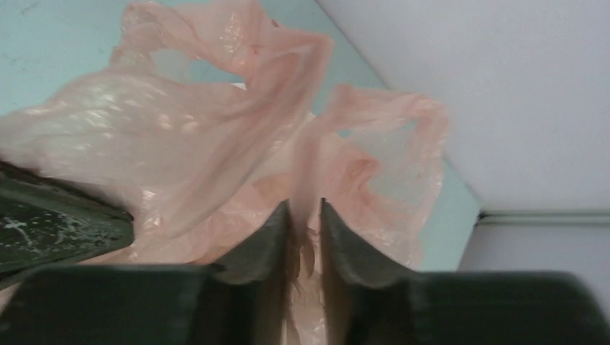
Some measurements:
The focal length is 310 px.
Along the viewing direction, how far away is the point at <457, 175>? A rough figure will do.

About 30 in from the camera.

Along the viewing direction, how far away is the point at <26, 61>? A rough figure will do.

About 15 in from the camera.

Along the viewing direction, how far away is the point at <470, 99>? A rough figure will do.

About 24 in from the camera.

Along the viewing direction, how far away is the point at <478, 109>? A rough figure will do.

About 24 in from the camera.

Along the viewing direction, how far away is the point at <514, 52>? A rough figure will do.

About 19 in from the camera.

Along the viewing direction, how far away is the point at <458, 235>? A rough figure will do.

About 29 in from the camera.

